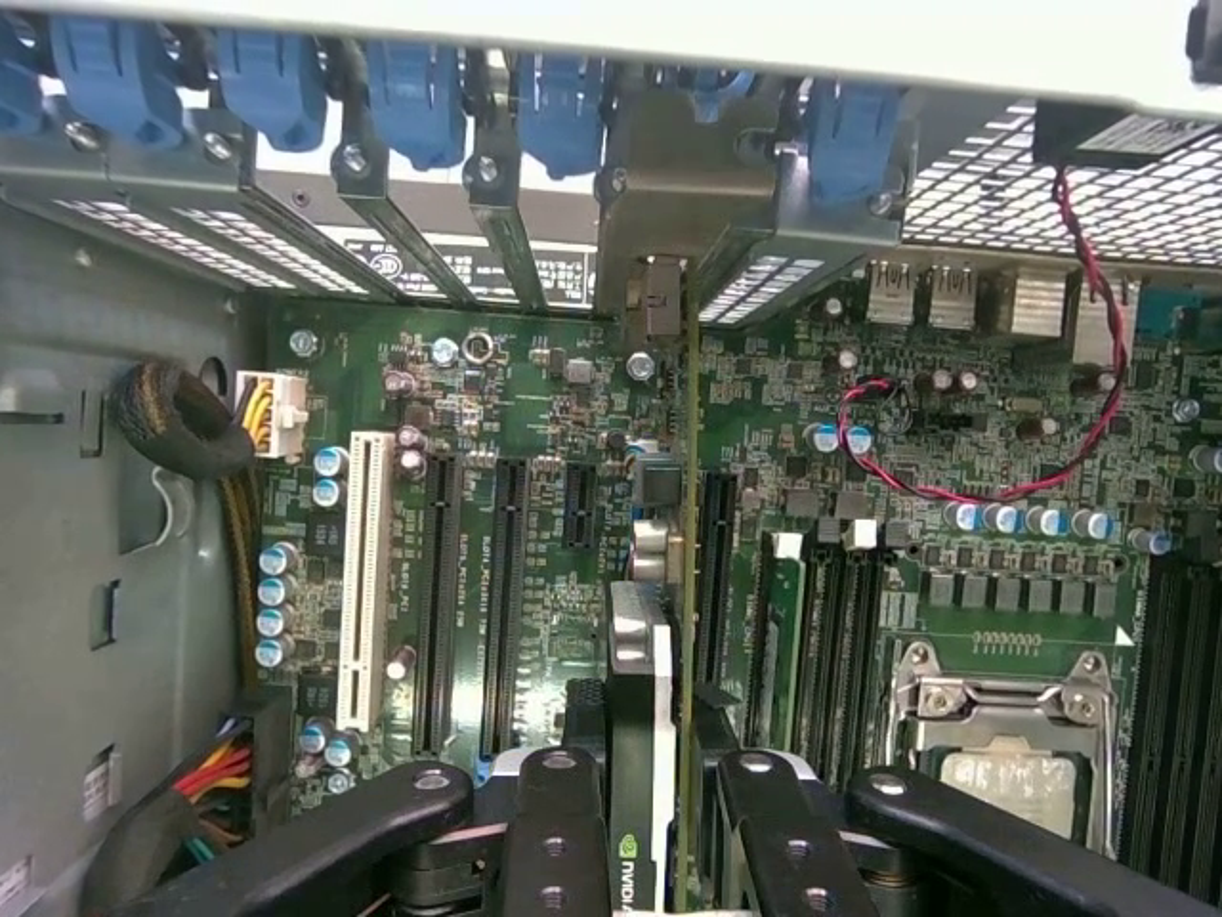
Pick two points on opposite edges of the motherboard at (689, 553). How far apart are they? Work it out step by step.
True size ≈ 27.4 cm
Edges: (264, 536), (1150, 572)
Size in the image = √((1150 − 264)² + (572 − 536)²) = 887 px
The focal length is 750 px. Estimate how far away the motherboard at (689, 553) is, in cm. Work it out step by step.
Distance = focal length × true size ÷ size in the image = 750 × 27.4 ÷ 887 = 23.2 cm
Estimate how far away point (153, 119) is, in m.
0.104
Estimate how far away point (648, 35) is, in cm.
7.4
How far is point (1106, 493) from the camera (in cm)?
23.3
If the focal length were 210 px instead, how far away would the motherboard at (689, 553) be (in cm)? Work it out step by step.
Distance = focal length × true size ÷ size in the image = 210 × 27.4 ÷ 887 = 6.5 cm
